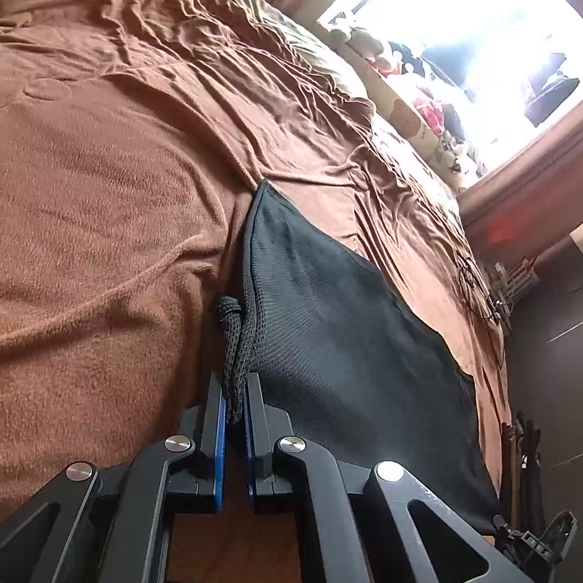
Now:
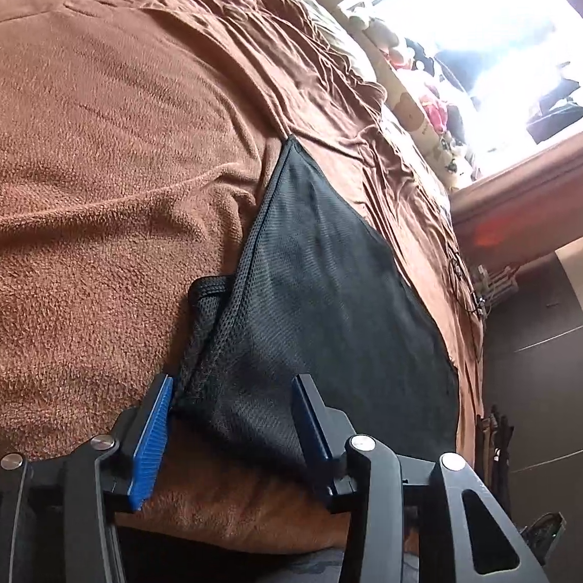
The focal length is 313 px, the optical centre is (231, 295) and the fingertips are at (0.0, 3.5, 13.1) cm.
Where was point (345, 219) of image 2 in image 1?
[325, 253]
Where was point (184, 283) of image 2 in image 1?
[145, 371]
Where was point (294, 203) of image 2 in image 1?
[270, 247]
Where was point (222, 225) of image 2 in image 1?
[183, 306]
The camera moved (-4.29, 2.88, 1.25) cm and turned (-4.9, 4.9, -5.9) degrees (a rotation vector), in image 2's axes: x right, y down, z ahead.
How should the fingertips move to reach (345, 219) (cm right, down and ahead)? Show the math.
Match in image 1: (325, 253)
Lens distortion: too large to triangulate
Estimated depth ≈ 29.6 cm
Right of the camera ≈ 11.5 cm
Down from the camera ≈ -7.7 cm
Offset = (right, down, depth) − fingertips = (11.5, -7.7, 29.6) − (0.0, 3.5, 13.1) = (11.5, -11.2, 16.5) cm
Would the fingertips close on that exact spot? no
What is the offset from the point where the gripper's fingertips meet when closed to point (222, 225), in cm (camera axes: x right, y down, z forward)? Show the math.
Match in image 1: (183, 306)
Lens distortion: small
With the camera's turn undone = (183, 306) rotated by (4.9, -4.9, 5.9) degrees = (156, 273)
Parallax in x = 156 − 222 = -66 px
Pixels from centre = 156 − 231 = -75 px
Depth = (focal length × move right − pixels from centre × move ahead) / parallax = (313 × (-4.29) − (-75) × 1.25) / (-66) = (-1342.77 − (-93.75)) / (-66) = -1249.02 / (-66) = 18.9 cm
Right of the camera = (x − centre x) × depth / focal length = (222 − 231) × 18.9 / 313 = -0.5 cm
Down from the camera = (y − centre y) × depth / focal length = (225 − 295) × 18.9 / 313 = -4.2 cm
Offset = (right, down, depth) − fingertips = (-0.5, -4.2, 18.9) − (0.0, 3.5, 13.1) = (-0.5, -7.7, 5.8) cm
Would the fingertips close on that exact spot? no
